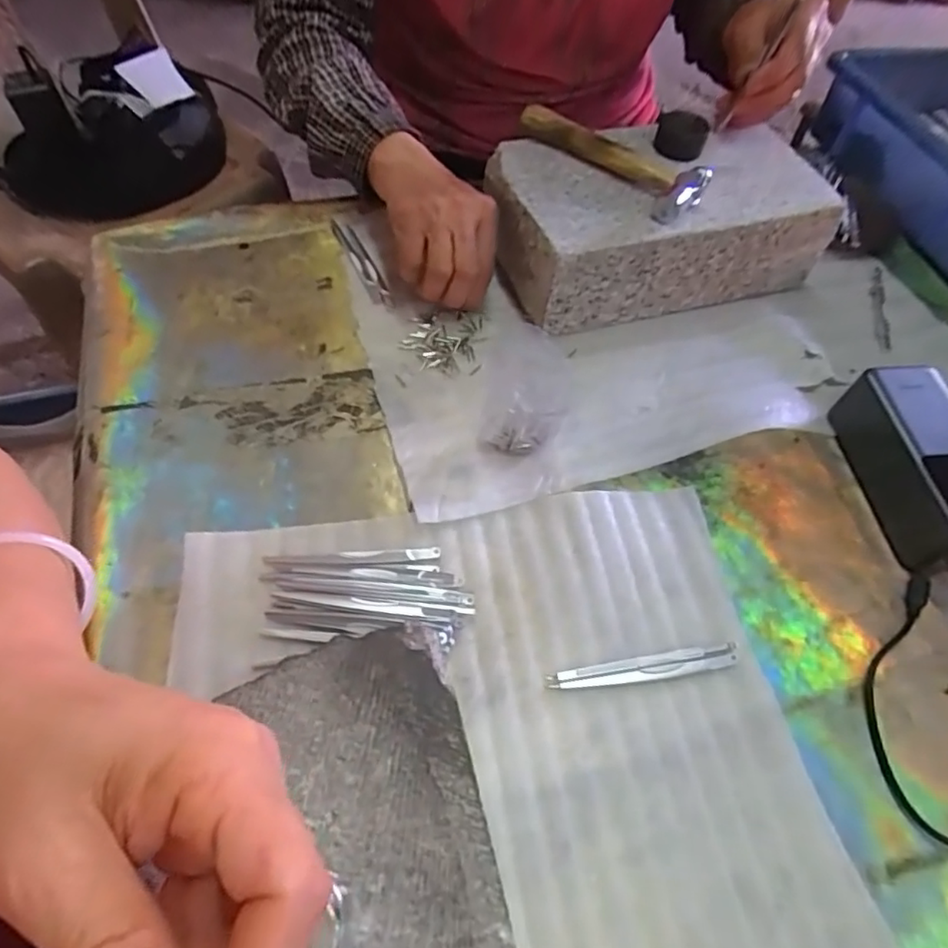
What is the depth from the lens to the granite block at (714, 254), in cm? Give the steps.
Edge pixels: (497, 261), (842, 200)
Real size parallel to the image plane ≈ 28.3 cm
Size in pixels = √((842 − 497)² + (261 − 200)²) = 350 px
Focal length ≈ 600 px
Distance from the camera = focal length × real size / size in pixels = 600 × 28.3 / 350 = 48.5 cm
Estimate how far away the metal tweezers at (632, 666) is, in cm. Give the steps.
Edge pixels: (546, 687), (735, 651)
Real size parallel to the image plane ≈ 10.6 cm
Size in pixels = √((735 − 546)² + (687 − 651)²) = 192 px
Distance from the camera = focal length × real size / size in pixels = 600 × 10.6 / 192 = 33.1 cm
